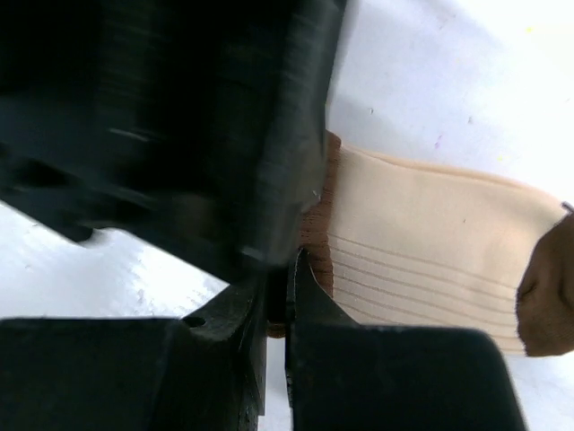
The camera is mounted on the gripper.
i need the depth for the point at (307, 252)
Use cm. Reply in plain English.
The z-distance from the camera to the point at (307, 252) is 15.7 cm.
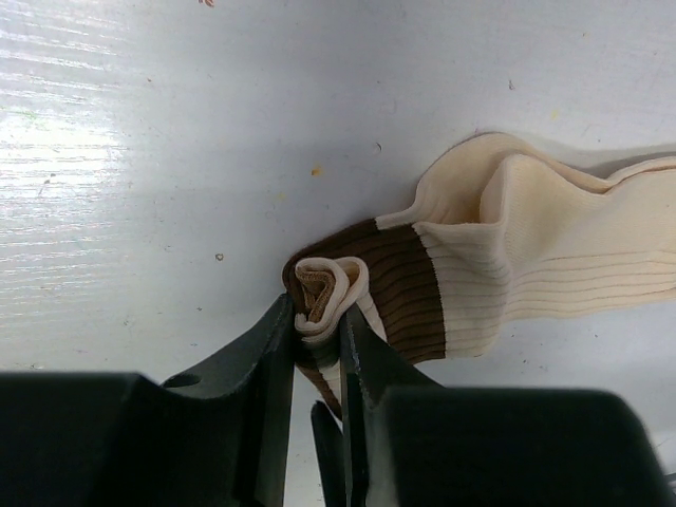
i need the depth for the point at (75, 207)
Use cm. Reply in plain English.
The z-distance from the camera to the point at (75, 207) is 11.9 cm.
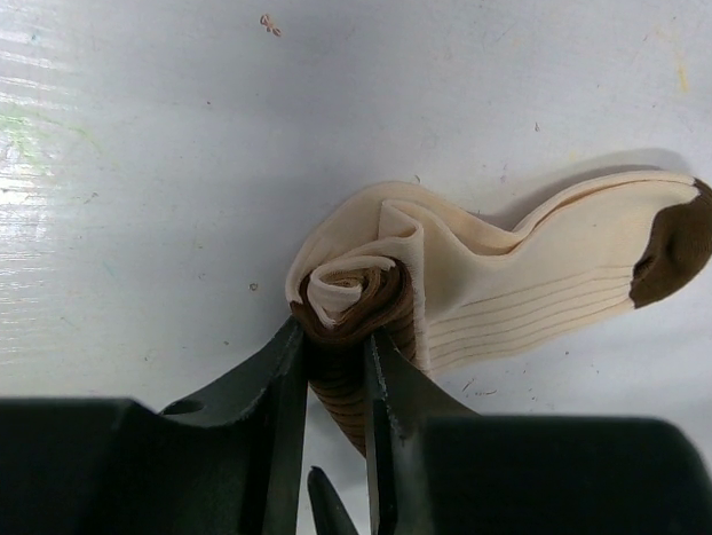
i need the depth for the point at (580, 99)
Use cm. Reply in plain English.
The z-distance from the camera to the point at (580, 99) is 16.1 cm.
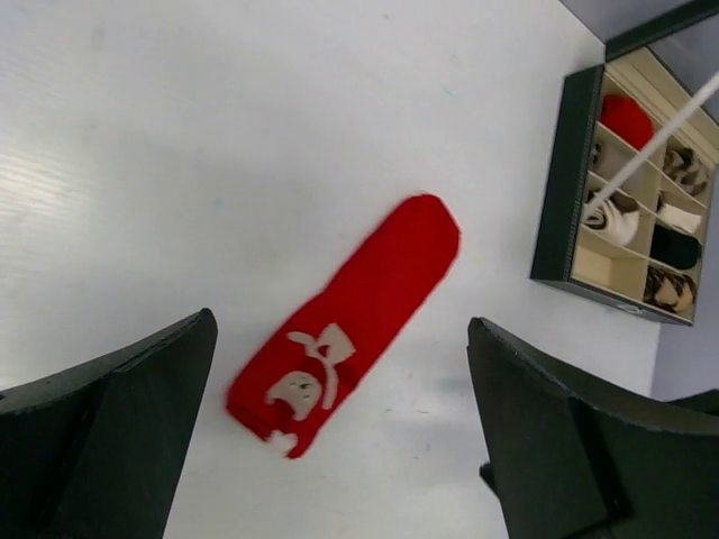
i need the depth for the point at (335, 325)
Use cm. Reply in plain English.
The z-distance from the camera to the point at (335, 325) is 36.2 cm.
